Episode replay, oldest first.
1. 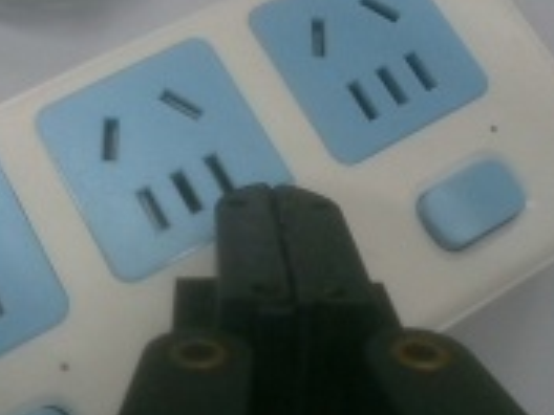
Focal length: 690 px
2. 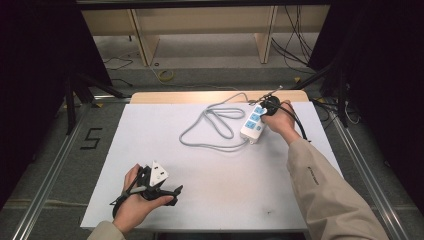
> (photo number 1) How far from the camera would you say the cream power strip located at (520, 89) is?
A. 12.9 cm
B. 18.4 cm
A. 12.9 cm
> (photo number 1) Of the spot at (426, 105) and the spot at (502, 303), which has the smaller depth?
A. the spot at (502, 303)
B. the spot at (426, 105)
B. the spot at (426, 105)
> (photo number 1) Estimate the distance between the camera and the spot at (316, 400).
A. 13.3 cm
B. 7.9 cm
B. 7.9 cm
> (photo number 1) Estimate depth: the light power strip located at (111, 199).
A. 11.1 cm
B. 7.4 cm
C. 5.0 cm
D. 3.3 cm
A. 11.1 cm
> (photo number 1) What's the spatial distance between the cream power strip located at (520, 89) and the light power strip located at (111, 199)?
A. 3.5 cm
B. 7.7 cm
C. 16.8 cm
B. 7.7 cm
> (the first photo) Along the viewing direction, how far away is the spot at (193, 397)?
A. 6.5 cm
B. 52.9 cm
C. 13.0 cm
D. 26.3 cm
A. 6.5 cm
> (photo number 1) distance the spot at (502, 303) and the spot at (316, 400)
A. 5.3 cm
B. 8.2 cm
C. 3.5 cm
B. 8.2 cm
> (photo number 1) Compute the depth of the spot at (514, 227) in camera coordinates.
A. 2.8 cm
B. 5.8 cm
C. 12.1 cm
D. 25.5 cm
C. 12.1 cm
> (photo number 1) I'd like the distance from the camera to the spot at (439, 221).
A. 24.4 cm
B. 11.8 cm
B. 11.8 cm
